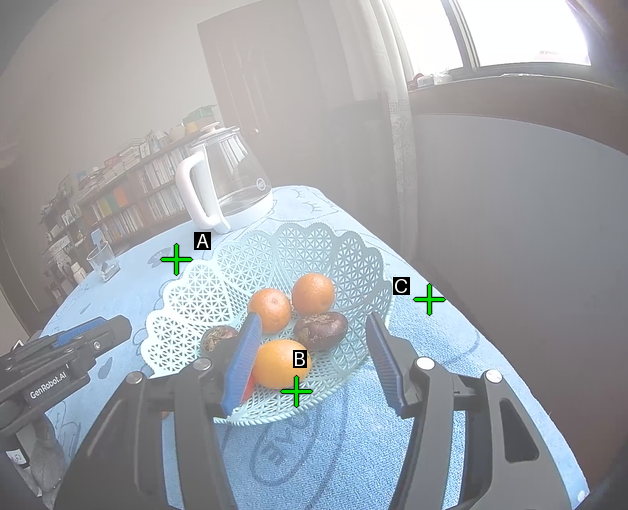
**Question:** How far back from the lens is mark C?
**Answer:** About 19.7cm

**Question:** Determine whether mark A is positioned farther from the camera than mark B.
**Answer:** Yes

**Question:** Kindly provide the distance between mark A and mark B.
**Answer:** About 35.4cm

